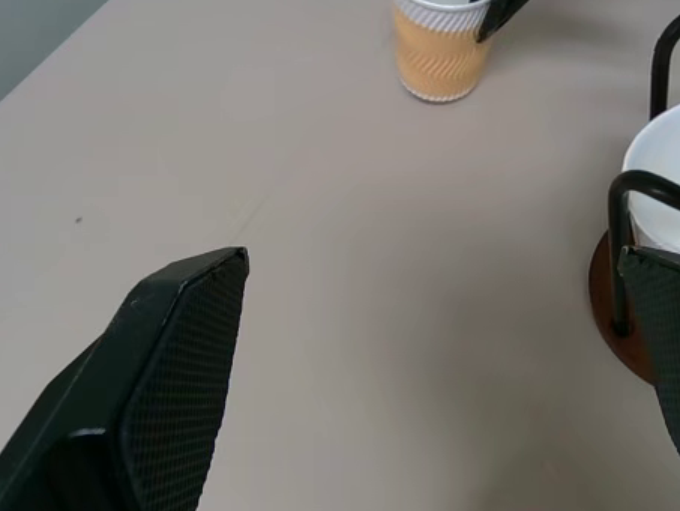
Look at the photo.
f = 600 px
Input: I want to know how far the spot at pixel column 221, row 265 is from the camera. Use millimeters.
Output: Estimated at 92mm.
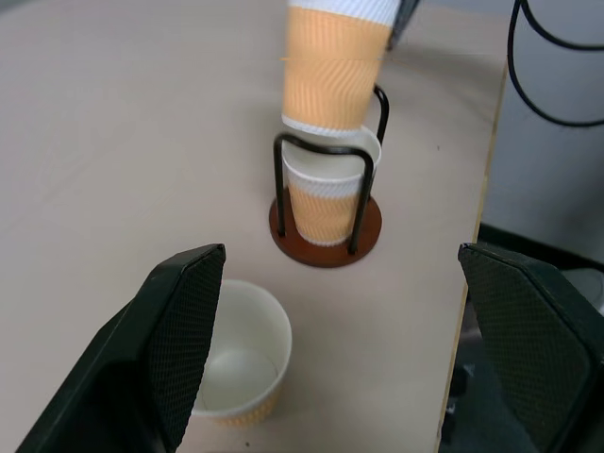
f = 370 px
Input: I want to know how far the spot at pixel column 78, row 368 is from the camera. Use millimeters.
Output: Estimated at 59mm.
